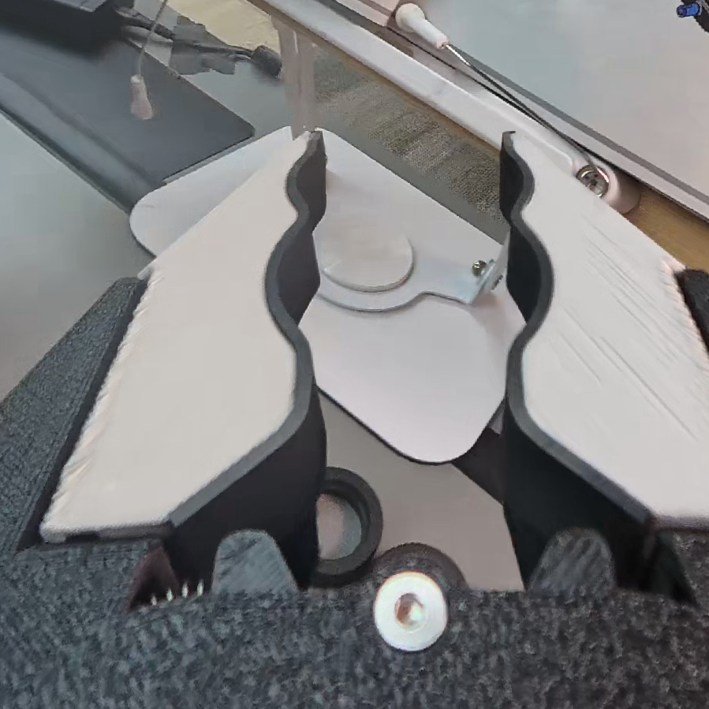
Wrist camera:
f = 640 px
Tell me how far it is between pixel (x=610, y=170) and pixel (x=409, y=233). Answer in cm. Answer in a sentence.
Pixel (x=409, y=233) lies at a distance from pixel (x=610, y=170) of about 20.6 cm.
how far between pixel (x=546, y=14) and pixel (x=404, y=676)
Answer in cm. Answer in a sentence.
Taking depth into account, pixel (x=546, y=14) and pixel (x=404, y=676) are 19.6 cm apart.
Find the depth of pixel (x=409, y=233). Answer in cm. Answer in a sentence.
By my estimate, pixel (x=409, y=233) is 39.2 cm from the camera.
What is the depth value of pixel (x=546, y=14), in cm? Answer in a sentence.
The camera's distance to pixel (x=546, y=14) comes out to 18.4 cm.
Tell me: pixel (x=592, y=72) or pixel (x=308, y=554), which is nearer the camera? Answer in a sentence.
The nearer to the camera, of pixel (x=592, y=72) and pixel (x=308, y=554), is pixel (x=592, y=72).
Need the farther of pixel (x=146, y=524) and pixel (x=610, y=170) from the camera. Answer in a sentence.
For pixel (x=146, y=524) versus pixel (x=610, y=170), the deeper object is pixel (x=610, y=170).
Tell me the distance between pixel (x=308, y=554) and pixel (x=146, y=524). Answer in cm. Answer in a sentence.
Pixel (x=146, y=524) lies at a distance from pixel (x=308, y=554) of about 21.0 cm.
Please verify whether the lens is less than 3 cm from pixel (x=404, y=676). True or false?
false
